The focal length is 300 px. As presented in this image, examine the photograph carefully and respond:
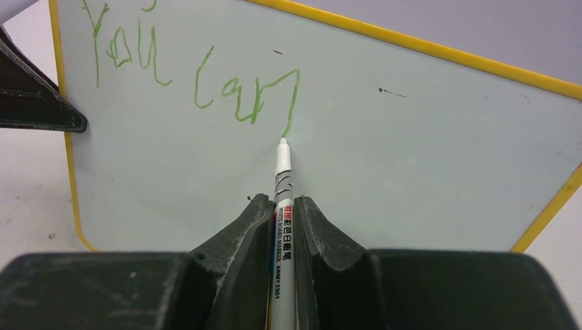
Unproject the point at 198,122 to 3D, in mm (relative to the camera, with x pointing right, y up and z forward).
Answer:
(-64, 30, 211)

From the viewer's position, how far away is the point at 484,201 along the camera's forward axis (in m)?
0.165

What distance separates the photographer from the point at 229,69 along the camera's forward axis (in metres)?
0.189

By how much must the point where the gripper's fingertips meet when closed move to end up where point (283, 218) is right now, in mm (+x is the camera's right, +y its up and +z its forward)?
(1, -5, -20)

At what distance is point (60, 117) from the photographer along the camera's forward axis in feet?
0.771

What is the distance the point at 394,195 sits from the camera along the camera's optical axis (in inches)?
7.10

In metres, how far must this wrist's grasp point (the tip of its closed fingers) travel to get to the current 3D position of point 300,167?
0.049

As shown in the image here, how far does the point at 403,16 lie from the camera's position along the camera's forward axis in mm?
492

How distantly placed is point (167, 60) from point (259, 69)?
7.0cm

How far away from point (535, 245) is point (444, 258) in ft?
1.558

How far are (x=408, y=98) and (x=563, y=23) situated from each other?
0.468 metres

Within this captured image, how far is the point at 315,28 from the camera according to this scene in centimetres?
16.4

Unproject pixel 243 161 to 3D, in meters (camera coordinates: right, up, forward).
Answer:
(-0.032, 0.002, 0.209)

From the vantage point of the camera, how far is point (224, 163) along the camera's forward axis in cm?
21.5

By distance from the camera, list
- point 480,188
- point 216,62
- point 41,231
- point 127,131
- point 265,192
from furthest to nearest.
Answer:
point 41,231 > point 127,131 > point 265,192 > point 216,62 > point 480,188

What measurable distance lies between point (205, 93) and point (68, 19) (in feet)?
0.398

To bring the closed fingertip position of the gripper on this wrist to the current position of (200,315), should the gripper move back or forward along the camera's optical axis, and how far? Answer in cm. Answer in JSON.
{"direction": "back", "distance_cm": 11.2}

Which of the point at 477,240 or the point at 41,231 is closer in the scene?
the point at 477,240

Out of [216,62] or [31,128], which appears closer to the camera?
[216,62]

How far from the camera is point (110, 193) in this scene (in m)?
0.270

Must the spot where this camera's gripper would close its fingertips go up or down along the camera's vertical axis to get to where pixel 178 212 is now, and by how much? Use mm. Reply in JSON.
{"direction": "down", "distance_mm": 21}

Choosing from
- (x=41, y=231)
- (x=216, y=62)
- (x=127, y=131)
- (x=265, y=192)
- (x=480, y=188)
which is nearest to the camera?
(x=480, y=188)

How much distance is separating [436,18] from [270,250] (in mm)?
513

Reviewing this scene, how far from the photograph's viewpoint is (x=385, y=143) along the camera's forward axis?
6.75 inches

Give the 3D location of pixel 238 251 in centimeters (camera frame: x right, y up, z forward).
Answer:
(-1.3, -2.2, 7.7)

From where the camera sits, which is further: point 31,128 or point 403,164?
point 31,128

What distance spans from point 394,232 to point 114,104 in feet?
0.745
